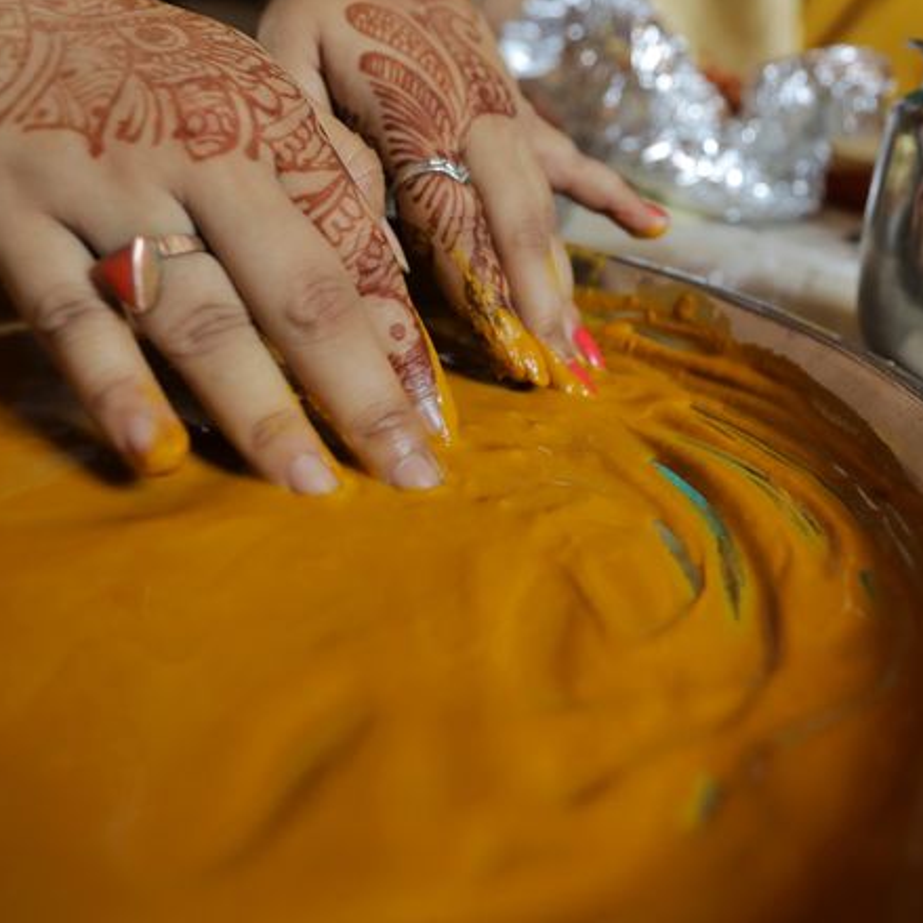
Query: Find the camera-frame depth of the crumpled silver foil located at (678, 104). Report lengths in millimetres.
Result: 605 millimetres
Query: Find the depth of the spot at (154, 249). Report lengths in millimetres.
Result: 249 millimetres
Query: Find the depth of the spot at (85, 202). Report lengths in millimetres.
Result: 251 millimetres
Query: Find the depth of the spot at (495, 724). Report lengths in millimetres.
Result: 209 millimetres
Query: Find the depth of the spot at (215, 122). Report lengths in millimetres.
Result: 258 millimetres
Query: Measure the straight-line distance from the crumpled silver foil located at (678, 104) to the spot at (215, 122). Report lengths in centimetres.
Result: 38.2 centimetres
